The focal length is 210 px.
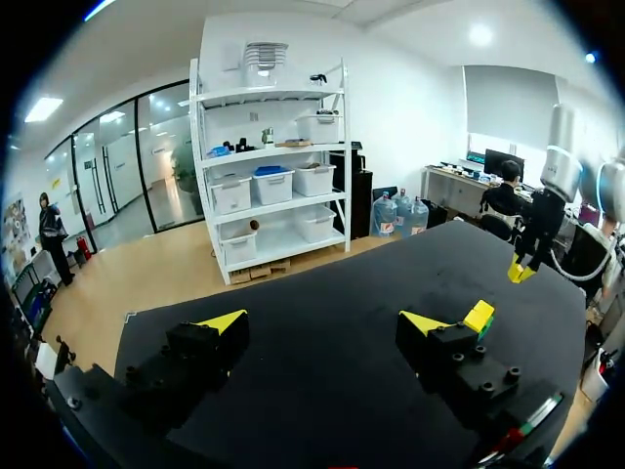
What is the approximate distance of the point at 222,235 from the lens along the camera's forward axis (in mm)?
1469

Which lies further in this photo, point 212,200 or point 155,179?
point 155,179

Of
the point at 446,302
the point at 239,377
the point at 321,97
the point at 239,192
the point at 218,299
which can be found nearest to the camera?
the point at 239,377

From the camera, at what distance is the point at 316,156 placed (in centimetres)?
187.6

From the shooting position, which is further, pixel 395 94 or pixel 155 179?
pixel 155 179

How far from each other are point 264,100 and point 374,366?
1878 millimetres

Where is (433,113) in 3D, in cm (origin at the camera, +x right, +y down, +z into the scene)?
(154.8, -174.0, 216.6)

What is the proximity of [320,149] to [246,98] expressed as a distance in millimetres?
736

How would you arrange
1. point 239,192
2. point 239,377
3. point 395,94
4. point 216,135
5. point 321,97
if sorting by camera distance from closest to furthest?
1. point 239,377
2. point 239,192
3. point 216,135
4. point 321,97
5. point 395,94

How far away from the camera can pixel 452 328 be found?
0.067 metres

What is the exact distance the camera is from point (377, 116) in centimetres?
194.5

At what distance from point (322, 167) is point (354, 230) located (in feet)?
2.547

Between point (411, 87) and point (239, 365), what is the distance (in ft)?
9.751

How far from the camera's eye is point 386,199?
201.5 centimetres

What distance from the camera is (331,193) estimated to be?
1.627 meters

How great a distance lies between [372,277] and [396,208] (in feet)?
5.742

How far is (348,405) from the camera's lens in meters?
0.200

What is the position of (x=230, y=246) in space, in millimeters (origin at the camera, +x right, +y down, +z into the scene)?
(-673, 58, 1420)

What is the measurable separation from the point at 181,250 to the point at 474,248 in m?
2.542

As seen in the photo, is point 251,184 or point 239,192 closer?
point 239,192

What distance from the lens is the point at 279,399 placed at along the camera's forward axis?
20.9 centimetres

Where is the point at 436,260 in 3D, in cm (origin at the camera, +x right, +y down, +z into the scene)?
(30.8, 5.8, 49.2)

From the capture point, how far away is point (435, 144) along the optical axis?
2386mm
